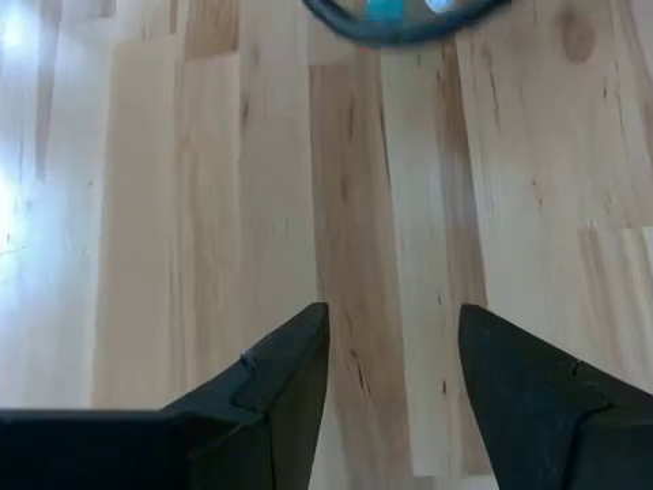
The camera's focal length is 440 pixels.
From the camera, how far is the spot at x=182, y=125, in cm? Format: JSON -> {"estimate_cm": 28.0}
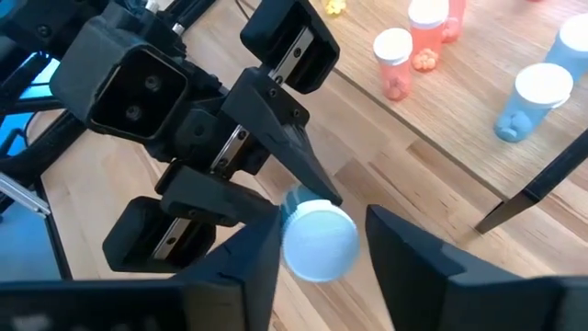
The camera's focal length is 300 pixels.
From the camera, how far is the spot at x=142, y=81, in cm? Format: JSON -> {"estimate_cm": 14.2}
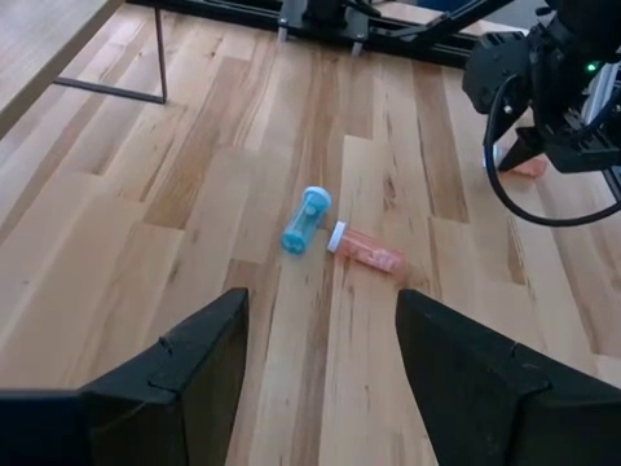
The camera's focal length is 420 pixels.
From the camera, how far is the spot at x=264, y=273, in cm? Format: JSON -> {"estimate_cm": 34.6}
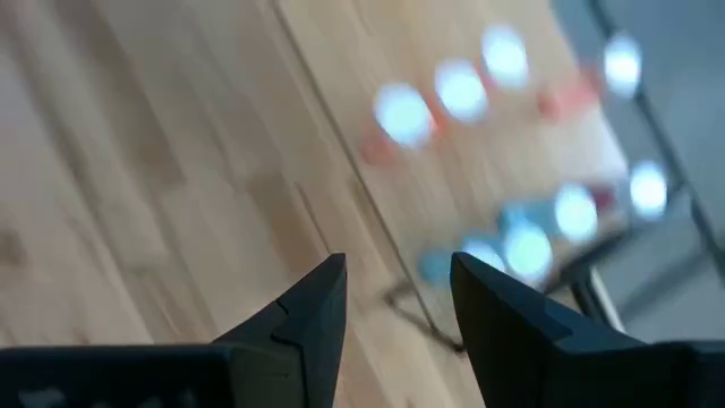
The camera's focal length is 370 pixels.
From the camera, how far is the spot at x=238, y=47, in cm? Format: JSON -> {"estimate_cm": 36.4}
